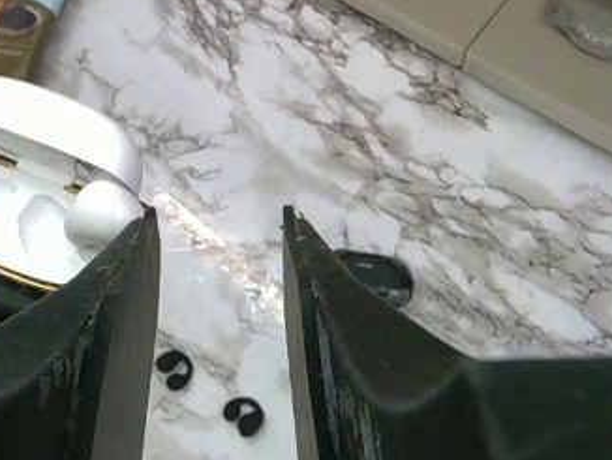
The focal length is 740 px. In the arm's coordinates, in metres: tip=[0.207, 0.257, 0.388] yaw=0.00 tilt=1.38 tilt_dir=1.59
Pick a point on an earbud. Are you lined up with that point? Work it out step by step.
Earbud: pixel (104, 207)
Where the gripper would land, going straight down: (317, 448)
Error right in the image ≈ -0.024 m
Error up in the image ≈ 0.006 m
Image right, in the arm's axes = (cos(yaw), sin(yaw)) = (cos(0.00), sin(0.00)) = (1.000, 0.000)
Image up, in the arm's axes = (-sin(yaw), cos(yaw)) = (0.000, 1.000)
Move = error right × image right + error up × image up = -0.024 × (1.000, 0.000) + 0.006 × (0.000, 1.000) = (-0.024, 0.006) m
Target = tip + move = (0.207, 0.257) + (-0.024, 0.006) = (0.183, 0.263) m
Distance to move = √((-0.024)² + 0.006²) = 0.025 m
Lined up (within 0.02 m)? 0.025 ≥ 0.02, so no
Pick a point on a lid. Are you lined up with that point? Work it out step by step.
Lid: pixel (25, 122)
Where the gripper would land, going straight down: (317, 448)
Error right in the image ≈ -0.042 m
Error up in the image ≈ 0.026 m
Image right, in the arm's axes = (cos(yaw), sin(yaw)) = (cos(0.00), sin(0.00)) = (1.000, 0.000)
Image up, in the arm's axes = (-sin(yaw), cos(yaw)) = (0.000, 1.000)
Move = error right × image right + error up × image up = -0.042 × (1.000, 0.000) + 0.026 × (0.000, 1.000) = (-0.042, 0.026) m
Target = tip + move = (0.207, 0.257) + (-0.042, 0.026) = (0.165, 0.283) m
Distance to move = √((-0.042)² + 0.026²) = 0.049 m
Lined up (within 0.02 m)? 0.049 ≥ 0.02, so no
